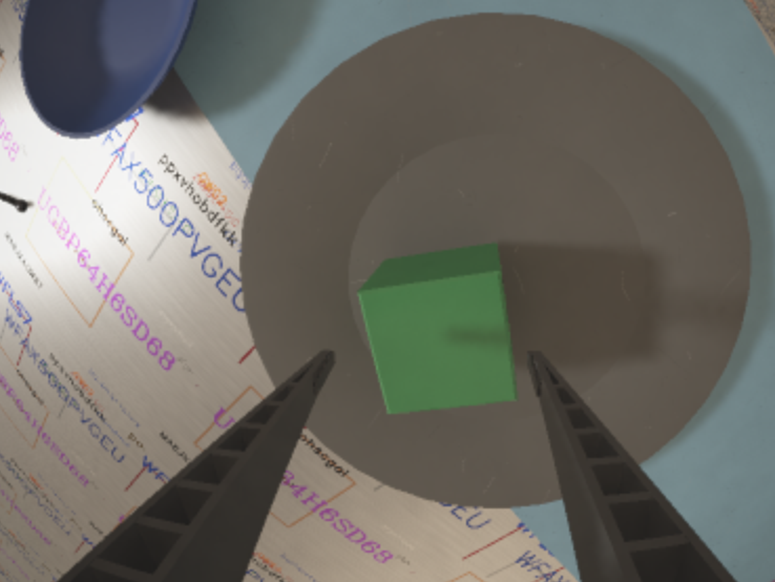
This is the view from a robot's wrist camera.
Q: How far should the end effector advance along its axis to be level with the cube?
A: 23 mm
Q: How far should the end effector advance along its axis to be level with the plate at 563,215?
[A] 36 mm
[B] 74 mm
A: B
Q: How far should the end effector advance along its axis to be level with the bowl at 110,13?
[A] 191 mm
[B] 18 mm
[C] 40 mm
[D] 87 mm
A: D
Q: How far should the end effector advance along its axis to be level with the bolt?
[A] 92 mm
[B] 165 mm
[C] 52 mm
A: A
